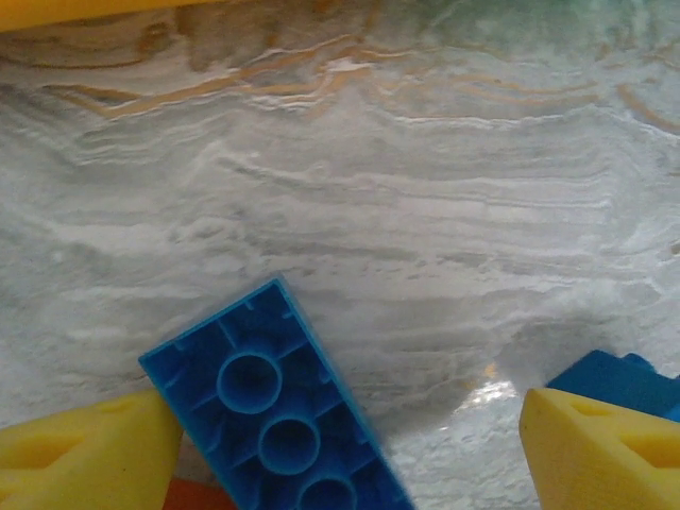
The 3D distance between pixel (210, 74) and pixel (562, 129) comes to 3.7 inches.
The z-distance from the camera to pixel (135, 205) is 4.0 inches.
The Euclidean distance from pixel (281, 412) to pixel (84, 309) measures 2.2 inches.
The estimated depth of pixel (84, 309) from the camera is 4.0 inches.
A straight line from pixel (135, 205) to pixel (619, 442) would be 4.3 inches long.
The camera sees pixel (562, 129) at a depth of 4.5 inches.
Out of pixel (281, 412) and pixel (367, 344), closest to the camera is pixel (281, 412).
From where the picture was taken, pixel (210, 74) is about 4.0 inches away.
